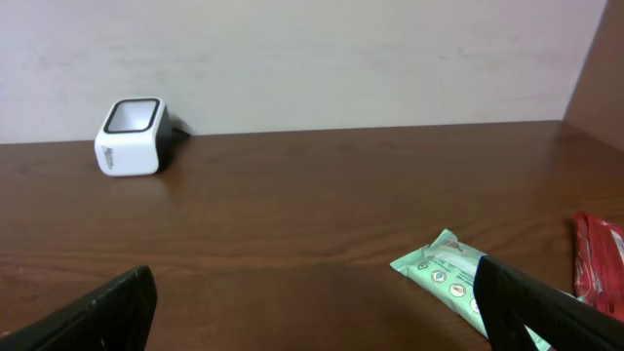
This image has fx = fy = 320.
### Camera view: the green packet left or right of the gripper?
right

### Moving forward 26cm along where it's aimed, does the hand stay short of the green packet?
No

